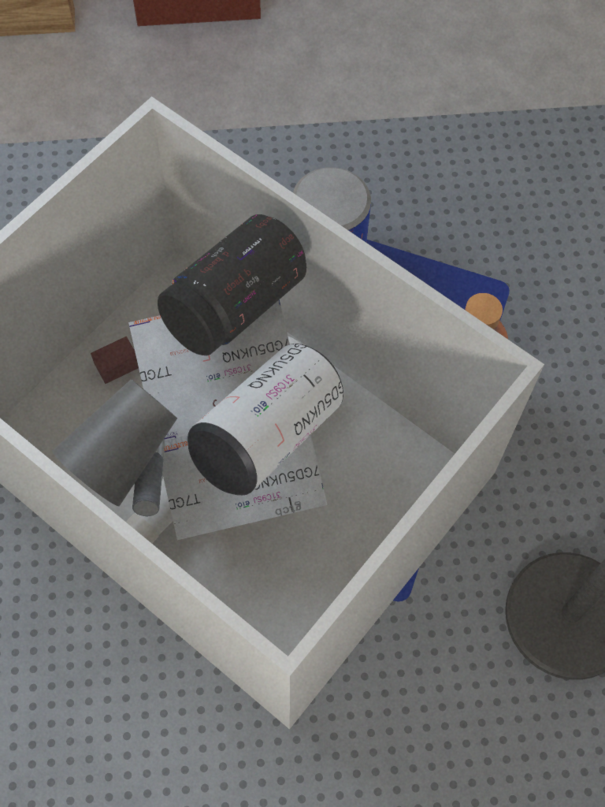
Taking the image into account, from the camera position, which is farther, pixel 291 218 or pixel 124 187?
pixel 124 187

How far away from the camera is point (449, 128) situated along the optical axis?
1.20 meters

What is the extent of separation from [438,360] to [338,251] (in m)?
0.12

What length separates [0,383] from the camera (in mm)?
995

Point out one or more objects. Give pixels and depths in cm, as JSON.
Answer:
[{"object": "block", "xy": [115, 359], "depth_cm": 103.9}, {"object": "can", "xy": [265, 419], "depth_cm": 81.2}]

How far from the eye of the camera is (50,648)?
94.8 cm

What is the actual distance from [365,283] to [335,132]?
351 mm

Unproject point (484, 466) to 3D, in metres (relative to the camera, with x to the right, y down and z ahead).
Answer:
(0.152, 0.053, 0.916)

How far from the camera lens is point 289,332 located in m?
1.08

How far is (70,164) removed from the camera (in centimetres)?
116.9

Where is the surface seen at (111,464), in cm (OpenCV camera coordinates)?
(-14.4, 4.6, 83.0)

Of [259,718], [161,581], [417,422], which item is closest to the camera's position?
[161,581]

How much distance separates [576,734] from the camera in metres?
0.92

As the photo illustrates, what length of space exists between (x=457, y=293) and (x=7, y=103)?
1529 millimetres

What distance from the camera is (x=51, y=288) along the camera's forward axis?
96.8 centimetres

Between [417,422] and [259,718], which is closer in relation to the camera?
[259,718]

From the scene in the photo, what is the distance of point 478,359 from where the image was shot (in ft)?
2.84

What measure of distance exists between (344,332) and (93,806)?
0.46m
